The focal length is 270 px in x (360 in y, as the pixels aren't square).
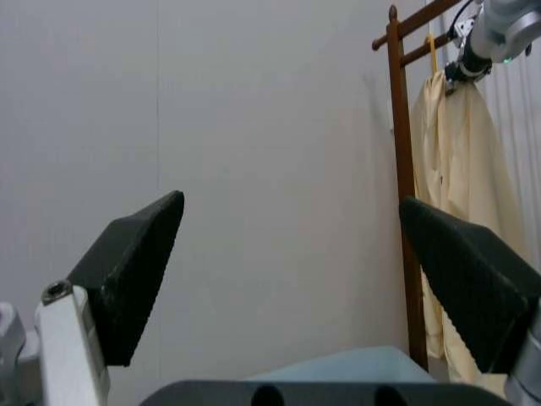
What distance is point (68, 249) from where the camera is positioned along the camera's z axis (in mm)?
528

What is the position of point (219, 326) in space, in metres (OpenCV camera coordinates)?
(-0.116, 0.220, 0.658)

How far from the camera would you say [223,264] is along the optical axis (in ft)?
2.197

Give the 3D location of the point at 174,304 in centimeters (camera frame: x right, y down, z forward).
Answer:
(-21.2, 17.2, 62.1)

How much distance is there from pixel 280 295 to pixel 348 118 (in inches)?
18.78

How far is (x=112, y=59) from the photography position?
0.591 meters

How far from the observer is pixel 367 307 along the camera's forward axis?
0.858m

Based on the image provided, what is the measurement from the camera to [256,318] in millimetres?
697

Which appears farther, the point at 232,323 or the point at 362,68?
the point at 362,68

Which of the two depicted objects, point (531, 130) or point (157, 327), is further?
point (531, 130)

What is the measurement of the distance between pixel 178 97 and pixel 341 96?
511mm

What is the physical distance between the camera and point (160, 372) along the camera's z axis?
0.606 meters

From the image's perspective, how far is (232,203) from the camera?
687 mm

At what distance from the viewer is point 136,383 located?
1.914 feet

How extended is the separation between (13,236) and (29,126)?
155 mm

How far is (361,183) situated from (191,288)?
57.3 cm

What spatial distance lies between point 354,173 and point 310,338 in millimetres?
403

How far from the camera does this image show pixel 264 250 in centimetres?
71.6

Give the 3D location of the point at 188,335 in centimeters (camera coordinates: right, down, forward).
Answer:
(-18.3, 22.8, 63.3)

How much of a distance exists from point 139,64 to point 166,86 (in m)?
0.066
